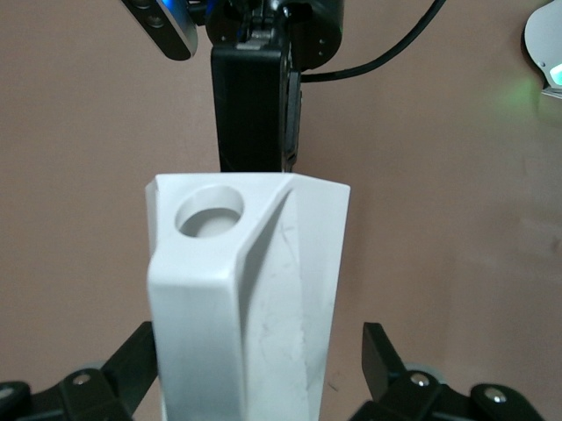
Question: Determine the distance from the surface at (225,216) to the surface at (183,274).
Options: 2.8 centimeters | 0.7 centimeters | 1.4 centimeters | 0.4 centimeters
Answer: 2.8 centimeters

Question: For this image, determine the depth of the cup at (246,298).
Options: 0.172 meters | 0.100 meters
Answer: 0.100 meters

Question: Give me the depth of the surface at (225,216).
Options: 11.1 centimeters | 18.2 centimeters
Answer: 11.1 centimeters

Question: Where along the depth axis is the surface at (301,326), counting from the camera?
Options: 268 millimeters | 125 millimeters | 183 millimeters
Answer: 125 millimeters

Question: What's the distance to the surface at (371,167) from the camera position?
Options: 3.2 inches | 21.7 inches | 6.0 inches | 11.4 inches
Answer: 21.7 inches

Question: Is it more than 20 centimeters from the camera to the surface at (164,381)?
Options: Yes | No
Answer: No

